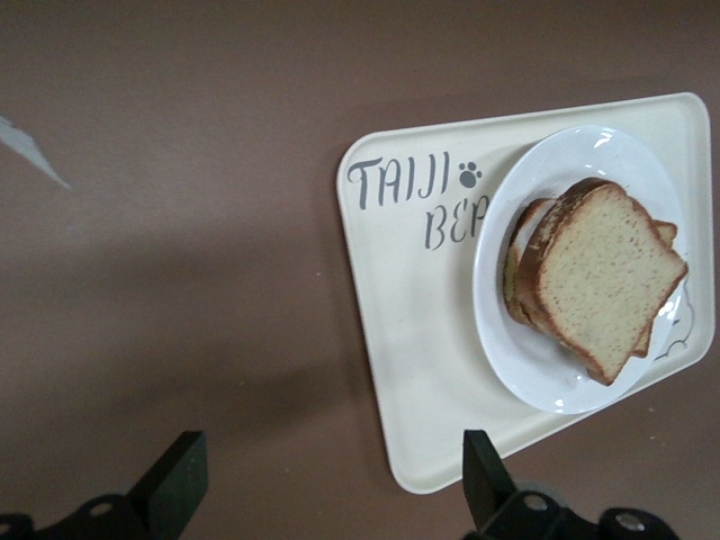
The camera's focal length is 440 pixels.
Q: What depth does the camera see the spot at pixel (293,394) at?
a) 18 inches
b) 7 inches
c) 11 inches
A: c
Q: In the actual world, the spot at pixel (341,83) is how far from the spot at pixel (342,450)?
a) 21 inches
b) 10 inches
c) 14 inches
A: b
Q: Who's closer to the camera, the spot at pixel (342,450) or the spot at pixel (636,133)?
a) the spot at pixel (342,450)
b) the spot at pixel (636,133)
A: a
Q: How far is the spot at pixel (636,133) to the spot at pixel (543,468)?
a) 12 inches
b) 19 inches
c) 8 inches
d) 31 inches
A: a
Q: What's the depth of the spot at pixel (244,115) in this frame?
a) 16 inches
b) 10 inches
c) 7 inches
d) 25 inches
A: b
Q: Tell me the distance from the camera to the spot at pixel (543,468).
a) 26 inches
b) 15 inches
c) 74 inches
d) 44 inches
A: b
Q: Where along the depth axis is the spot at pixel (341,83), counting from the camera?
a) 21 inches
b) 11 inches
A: b
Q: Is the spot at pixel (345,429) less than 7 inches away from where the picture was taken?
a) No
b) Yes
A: a
